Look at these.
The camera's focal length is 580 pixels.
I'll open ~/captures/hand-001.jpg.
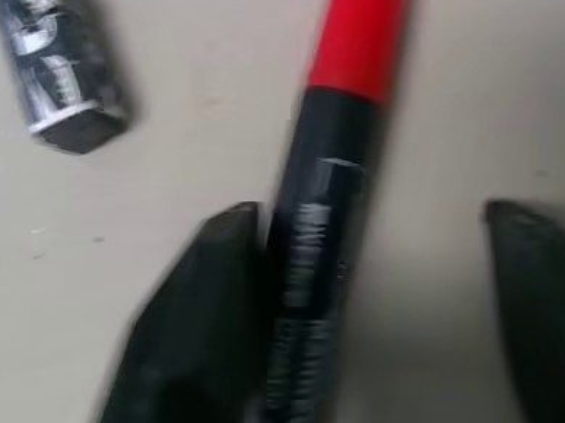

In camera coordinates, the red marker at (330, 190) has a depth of 117 mm.
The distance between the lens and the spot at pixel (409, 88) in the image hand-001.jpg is 125 mm.
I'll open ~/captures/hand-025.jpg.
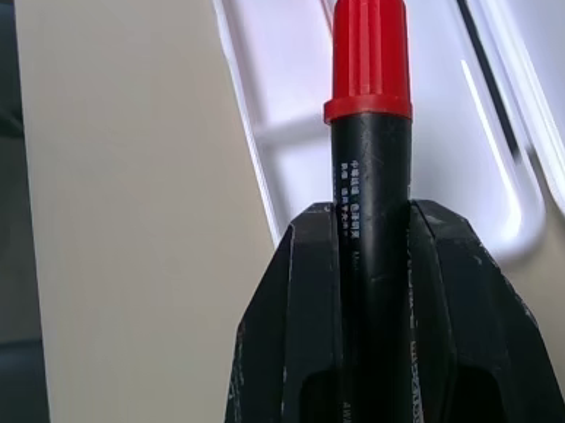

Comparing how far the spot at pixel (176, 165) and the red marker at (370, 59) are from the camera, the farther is the spot at pixel (176, 165).
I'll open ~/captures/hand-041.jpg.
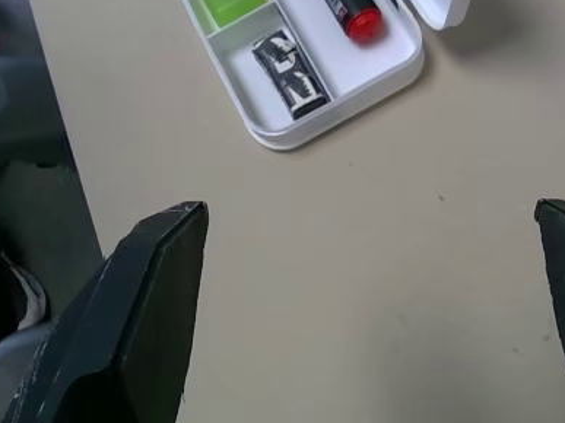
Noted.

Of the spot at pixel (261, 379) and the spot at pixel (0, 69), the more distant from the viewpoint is the spot at pixel (0, 69).
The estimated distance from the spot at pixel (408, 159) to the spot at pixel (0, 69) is 386 mm.
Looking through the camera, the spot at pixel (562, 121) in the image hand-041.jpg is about 223 mm away.
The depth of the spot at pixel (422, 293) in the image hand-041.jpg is 221 mm.
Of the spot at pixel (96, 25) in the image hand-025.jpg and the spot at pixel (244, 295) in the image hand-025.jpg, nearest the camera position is the spot at pixel (244, 295) in the image hand-025.jpg.
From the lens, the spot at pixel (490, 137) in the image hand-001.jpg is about 119 mm away.
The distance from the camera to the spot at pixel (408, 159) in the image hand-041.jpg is 237 mm.
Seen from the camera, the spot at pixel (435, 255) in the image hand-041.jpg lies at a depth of 224 mm.
